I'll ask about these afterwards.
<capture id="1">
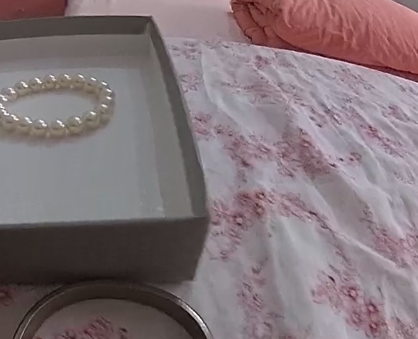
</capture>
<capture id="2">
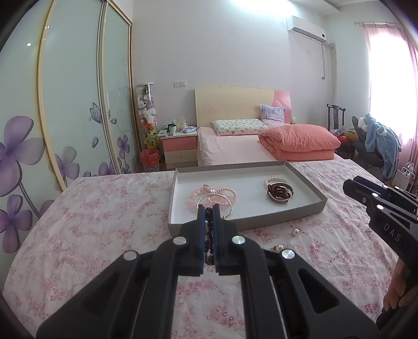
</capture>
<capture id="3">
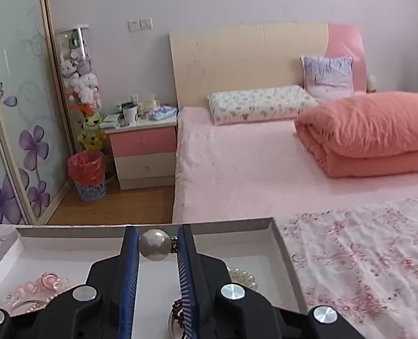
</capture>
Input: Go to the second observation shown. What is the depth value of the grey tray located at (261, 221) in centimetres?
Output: about 26.0 centimeters
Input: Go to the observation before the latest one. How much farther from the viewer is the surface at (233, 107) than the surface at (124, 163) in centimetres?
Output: about 44.4 centimeters
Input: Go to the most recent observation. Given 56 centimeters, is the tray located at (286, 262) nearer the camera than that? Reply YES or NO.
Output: YES
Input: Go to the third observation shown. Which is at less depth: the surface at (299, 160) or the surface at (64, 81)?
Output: the surface at (299, 160)
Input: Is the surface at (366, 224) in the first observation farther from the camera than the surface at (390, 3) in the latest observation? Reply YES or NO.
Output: NO
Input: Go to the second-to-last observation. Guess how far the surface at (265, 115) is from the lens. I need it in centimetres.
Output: about 208.5 centimeters
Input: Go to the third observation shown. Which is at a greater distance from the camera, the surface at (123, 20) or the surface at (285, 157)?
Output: the surface at (123, 20)
